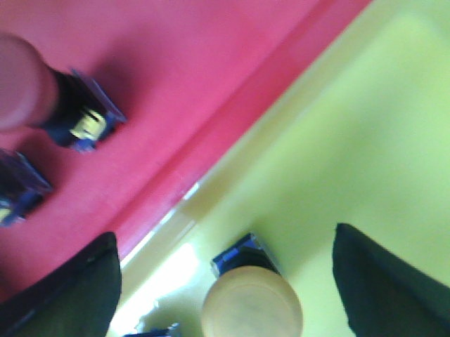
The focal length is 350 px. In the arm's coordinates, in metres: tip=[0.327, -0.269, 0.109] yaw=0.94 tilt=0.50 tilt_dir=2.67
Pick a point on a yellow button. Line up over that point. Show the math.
Yellow button: at (250, 302)
Spot straight below the gripper: (244, 233)
Offset right in the image ≈ 0.006 m
Offset up in the image ≈ -0.019 m
Image right, in the arm's axes = (cos(yaw), sin(yaw)) = (cos(0.94), sin(0.94)) = (0.590, 0.808)
Image up, in the arm's axes = (-sin(yaw), cos(yaw)) = (-0.808, 0.590)
Move = offset right * image right + offset up * image up = 0.006 * (0.590, 0.808) + (-0.019) * (-0.808, 0.590) = (0.019, -0.006) m
New position = tip + move = (0.327, -0.269) + (0.019, -0.006) = (0.346, -0.275) m
Length of the move = sqrt(0.019^2 + (-0.006)^2) = 0.01992 m
Lined up to begin with (within 0.02 m)? 0.01992 < 0.02, so yes
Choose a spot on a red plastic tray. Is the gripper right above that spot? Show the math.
Red plastic tray: at (193, 69)
Spot straight below the gripper: (244, 233)
Offset right in the image ≈ -0.027 m
Offset up in the image ≈ 0.098 m
Image right, in the arm's axes = (cos(yaw), sin(yaw)) = (cos(0.94), sin(0.94)) = (0.590, 0.808)
Image up, in the arm's axes = (-sin(yaw), cos(yaw)) = (-0.808, 0.590)
Move = offset right * image right + offset up * image up = -0.027 * (0.590, 0.808) + 0.098 * (-0.808, 0.590) = (-0.095, 0.036) m
New position = tip + move = (0.327, -0.269) + (-0.095, 0.036) = (0.232, -0.233) m
Length of the move = sqrt((-0.095)^2 + 0.036^2) = 0.102 m
Lined up (within 0.02 m)? 0.102 >= 0.02, so no
